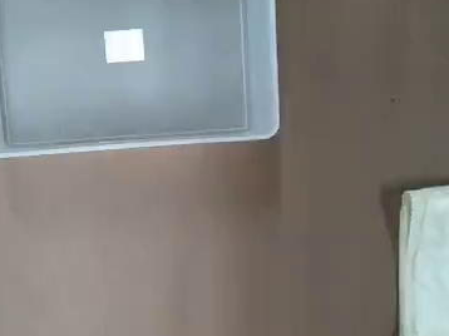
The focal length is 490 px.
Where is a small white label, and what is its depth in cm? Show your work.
Pixel: (124, 45)
Endpoints: (106, 48), (143, 44)
Span in the image = sqrt((143 - 106)^2 + (48 - 44)^2) = 37 px
True span: about 4.5 cm
Distance from the camera = focal length * true span / span in the image = 490 * 4.5 / 37 = 59.6 cm
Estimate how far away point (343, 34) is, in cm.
57.5
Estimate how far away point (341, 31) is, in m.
0.575
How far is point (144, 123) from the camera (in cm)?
59.0
